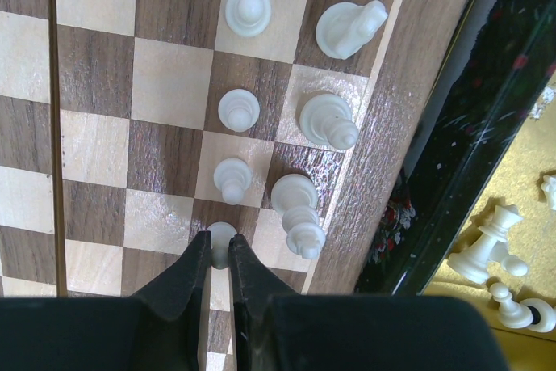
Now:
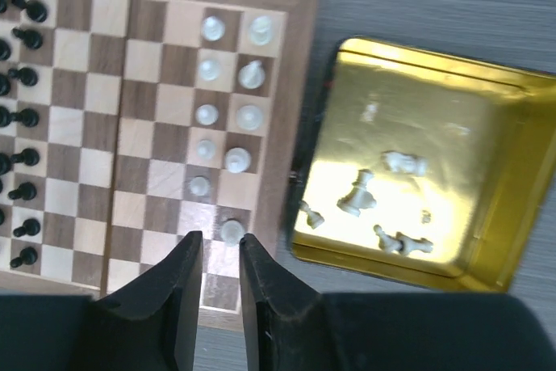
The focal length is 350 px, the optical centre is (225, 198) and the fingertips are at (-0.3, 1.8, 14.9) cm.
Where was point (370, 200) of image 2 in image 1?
[504, 257]
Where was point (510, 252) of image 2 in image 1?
out of view
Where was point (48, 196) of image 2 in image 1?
out of view
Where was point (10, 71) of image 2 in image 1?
out of view
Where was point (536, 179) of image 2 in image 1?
out of view
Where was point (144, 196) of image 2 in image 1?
[118, 248]
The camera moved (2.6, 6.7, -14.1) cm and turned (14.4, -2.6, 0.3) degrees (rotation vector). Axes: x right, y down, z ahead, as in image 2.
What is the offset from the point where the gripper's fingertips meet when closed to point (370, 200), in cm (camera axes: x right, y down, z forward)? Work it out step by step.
In image 1: (504, 257)
Lens distortion: small
With the camera's turn undone = (504, 257) rotated by (-14.4, 2.6, -0.3) degrees = (556, 356)
Shift in x = 556 - 370 = 186 px
Pixels from centre = 556 - 225 = 331 px
Depth = (focal length * move right - pixels from centre * move ahead) / shift = (350 * 2.6 - 331 * (-14.1)) / 186 = (910 - (-4667.1)) / 186 = 5577.1 / 186 = 30.0 cm
Right of the camera = (x - centre x) * depth / focal length = (370 - 225) * 30.0 / 350 = 12.4 cm
Down from the camera = (y - centre y) * depth / focal length = (200 - 198) * 30.0 / 350 = 0.2 cm
From the fingertips = (right, down, depth) - fingertips = (12.4, 0.2, 30.0) - (-0.3, 1.8, 14.9) = (12.7, -1.6, 15.1) cm
Between the fingers? no
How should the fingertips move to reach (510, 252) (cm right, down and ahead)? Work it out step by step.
In image 1: out of view, so can't triangulate
Estimated depth ≈ 26.7 cm
Right of the camera ≈ 22.0 cm
Down from the camera ≈ 4.2 cm
From the fingertips = (right, down, depth) - fingertips = (22.0, 4.2, 26.7) - (-0.3, 1.8, 14.9) = (22.3, 2.4, 11.8) cm
Between the fingers? no
